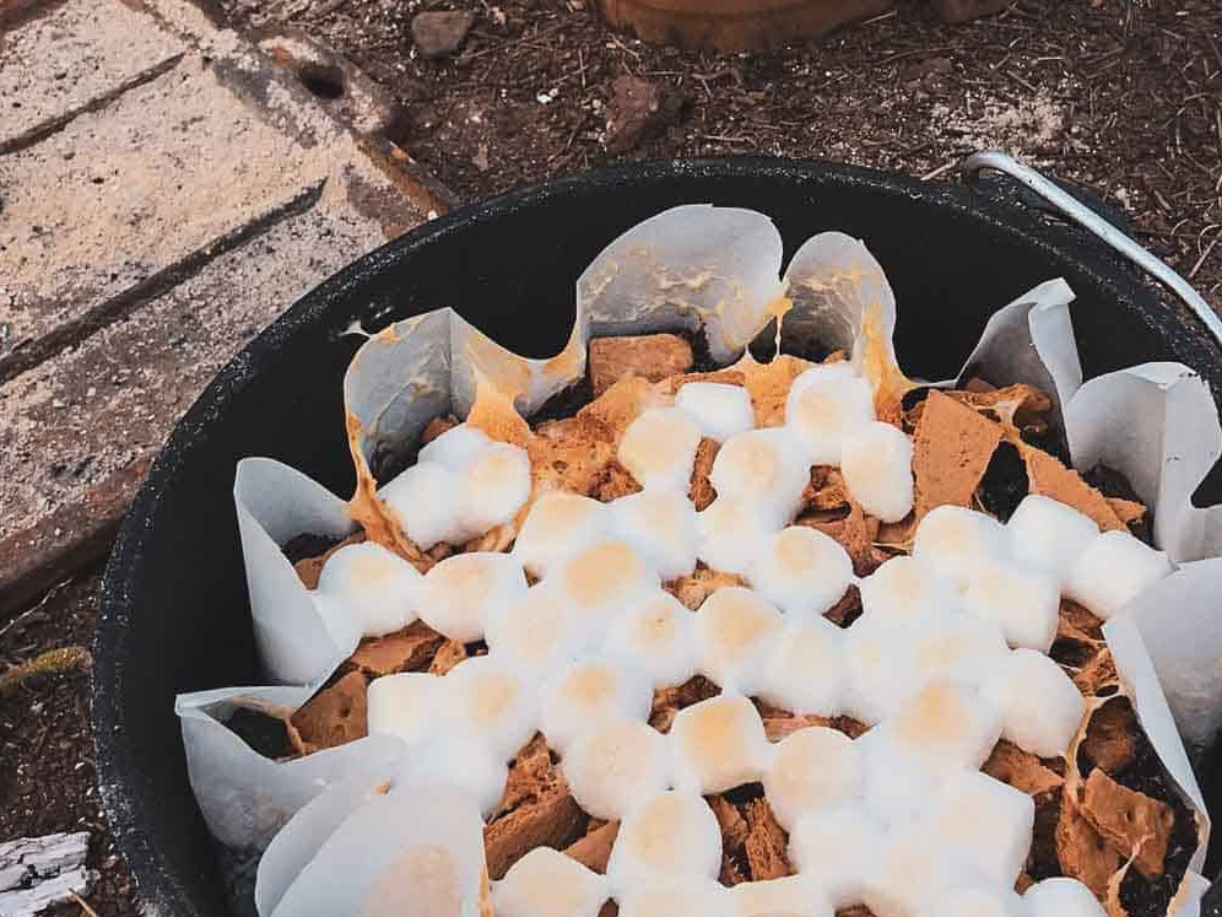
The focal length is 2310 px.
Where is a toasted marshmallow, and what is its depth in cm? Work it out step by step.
Pixel: (979, 825)
Endpoints: (935, 787), (1023, 866)
Apparent span = √((1023 − 935)² + (866 − 787)²) = 118 px
Actual span ≈ 2.8 cm
Depth = focal length × actual span ÷ apparent span = 2310 × 2.8 ÷ 118 = 54.8 cm
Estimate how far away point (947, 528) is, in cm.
61.0
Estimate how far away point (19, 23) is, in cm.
91.0
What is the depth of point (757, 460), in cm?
62.7
